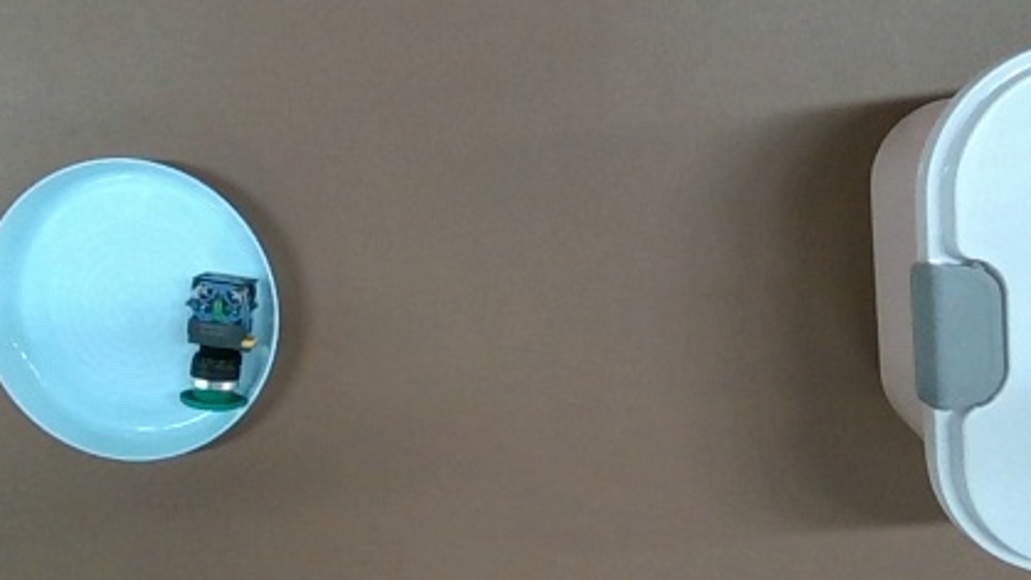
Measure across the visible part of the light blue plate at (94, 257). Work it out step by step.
Actual span ~ 18.4 cm
Edge pixels: (128, 159), (128, 460)
Span in pixels = 460 - 159 = 301 px
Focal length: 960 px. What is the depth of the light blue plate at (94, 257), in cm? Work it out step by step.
Distance = focal length * actual span / span in pixels = 960 * 18.4 / 301 = 58.7 cm
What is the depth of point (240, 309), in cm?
56.0
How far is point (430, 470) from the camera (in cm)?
59.2
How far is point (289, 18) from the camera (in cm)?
55.6
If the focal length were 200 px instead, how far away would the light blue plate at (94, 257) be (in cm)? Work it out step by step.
Distance = focal length * actual span / span in pixels = 200 * 18.4 / 301 = 12.2 cm
